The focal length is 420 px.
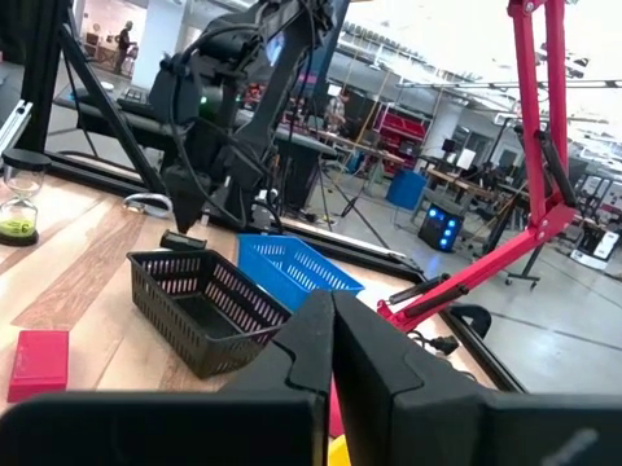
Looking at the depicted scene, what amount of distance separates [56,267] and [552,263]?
626.9 cm

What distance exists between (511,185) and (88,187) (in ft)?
16.430

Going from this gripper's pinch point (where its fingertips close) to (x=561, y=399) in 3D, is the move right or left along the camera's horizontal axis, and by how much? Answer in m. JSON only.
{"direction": "right", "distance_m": 0.016}

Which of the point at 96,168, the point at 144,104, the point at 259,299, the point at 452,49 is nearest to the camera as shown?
the point at 259,299

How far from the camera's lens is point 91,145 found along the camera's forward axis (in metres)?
0.838

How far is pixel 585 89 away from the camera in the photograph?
461.4 centimetres

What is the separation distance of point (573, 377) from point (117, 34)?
15.894 ft

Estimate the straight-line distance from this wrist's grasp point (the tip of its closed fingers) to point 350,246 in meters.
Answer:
0.753

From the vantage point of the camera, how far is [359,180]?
196.89 inches

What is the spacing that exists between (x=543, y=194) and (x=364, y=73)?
4559 millimetres

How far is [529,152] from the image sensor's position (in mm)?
398

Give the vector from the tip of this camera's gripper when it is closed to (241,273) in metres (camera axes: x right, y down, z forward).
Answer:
(-0.084, 0.027, 0.365)

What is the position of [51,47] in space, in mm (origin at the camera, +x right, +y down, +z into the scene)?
(-400, -286, 627)

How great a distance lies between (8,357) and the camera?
306 millimetres

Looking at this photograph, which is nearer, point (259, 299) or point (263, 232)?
point (259, 299)

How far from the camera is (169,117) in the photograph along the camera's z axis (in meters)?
0.465

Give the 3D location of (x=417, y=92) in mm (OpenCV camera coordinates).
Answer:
(1187, -1568, 4770)

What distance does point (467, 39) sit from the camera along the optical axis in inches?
178.90

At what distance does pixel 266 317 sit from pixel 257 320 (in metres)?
0.013

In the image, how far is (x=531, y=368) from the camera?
2.880 m

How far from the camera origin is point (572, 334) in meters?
3.836

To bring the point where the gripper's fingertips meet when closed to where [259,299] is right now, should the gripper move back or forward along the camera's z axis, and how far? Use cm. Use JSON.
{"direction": "forward", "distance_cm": 34.5}

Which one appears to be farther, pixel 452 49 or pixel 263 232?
pixel 452 49

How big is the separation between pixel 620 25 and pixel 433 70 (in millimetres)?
1704

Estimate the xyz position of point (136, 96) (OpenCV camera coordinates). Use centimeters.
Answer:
(-50.2, -39.3, 118.9)

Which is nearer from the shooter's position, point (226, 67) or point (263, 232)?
point (226, 67)

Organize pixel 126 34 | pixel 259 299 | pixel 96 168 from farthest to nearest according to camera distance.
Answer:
pixel 126 34 > pixel 96 168 > pixel 259 299
